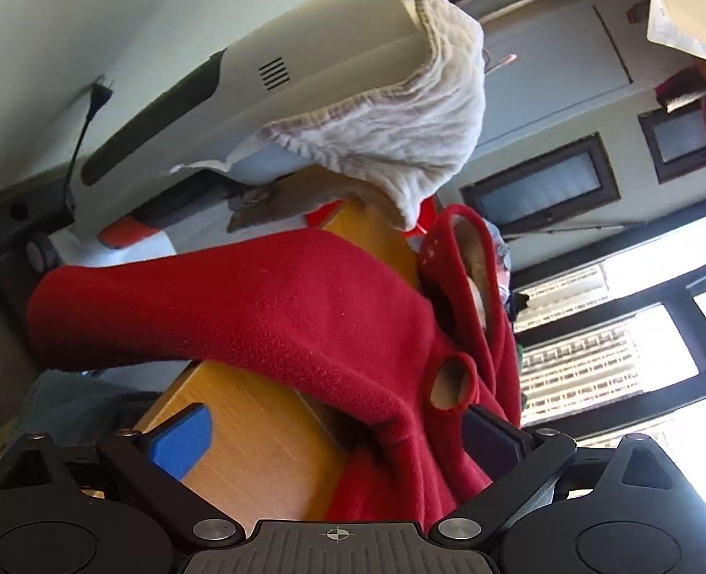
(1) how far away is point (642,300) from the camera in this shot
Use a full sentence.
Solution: Measured from the camera, point (642,300) is 166.1 centimeters away.
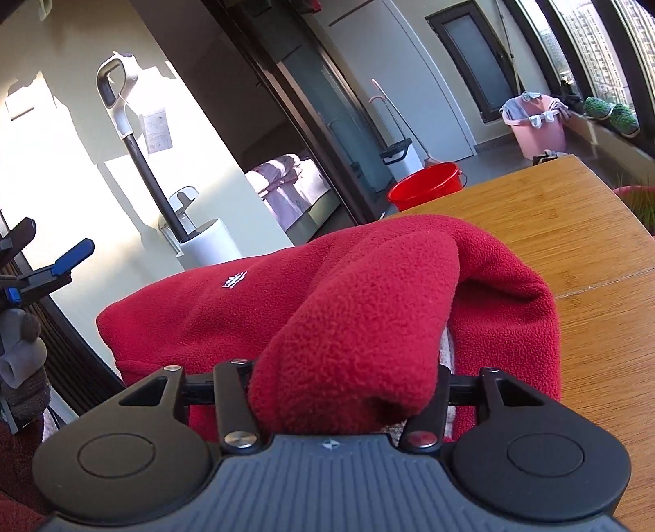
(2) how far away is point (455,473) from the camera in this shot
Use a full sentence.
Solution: Measured from the camera, point (455,473) is 4.5 centimeters away.
